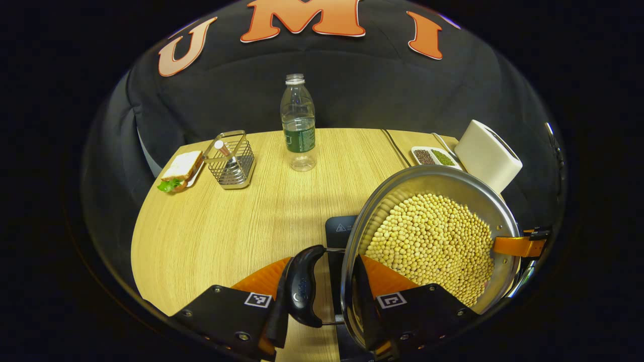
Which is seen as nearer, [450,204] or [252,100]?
[450,204]

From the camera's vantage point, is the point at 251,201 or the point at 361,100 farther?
the point at 361,100

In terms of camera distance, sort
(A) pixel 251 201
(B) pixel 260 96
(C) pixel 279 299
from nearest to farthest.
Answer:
1. (C) pixel 279 299
2. (A) pixel 251 201
3. (B) pixel 260 96

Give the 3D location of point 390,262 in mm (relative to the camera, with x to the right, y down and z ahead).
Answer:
(81, 106, 158)

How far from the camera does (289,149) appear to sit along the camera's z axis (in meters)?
0.320

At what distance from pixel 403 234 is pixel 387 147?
1.077 ft

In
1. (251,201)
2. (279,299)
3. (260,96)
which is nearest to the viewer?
(279,299)

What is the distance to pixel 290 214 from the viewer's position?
27.7 cm

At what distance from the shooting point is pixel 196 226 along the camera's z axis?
24.7 centimetres

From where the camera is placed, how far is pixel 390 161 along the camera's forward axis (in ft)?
1.250

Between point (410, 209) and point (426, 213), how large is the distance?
2.9cm

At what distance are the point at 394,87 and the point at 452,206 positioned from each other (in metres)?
0.440

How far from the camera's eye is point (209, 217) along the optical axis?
26.6 centimetres

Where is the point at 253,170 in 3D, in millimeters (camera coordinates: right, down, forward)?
(-164, -36, 362)

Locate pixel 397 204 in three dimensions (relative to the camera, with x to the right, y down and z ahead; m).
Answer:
(0.105, 0.033, 0.203)

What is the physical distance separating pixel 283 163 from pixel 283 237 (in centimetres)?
20.7

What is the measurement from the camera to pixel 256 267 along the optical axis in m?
0.204

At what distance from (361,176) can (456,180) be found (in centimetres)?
20.1

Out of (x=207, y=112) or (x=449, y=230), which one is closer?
(x=449, y=230)

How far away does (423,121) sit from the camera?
1.626ft

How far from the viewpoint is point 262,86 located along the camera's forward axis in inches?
15.59

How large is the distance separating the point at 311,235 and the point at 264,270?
0.476ft

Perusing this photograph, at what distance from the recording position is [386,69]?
0.338 metres
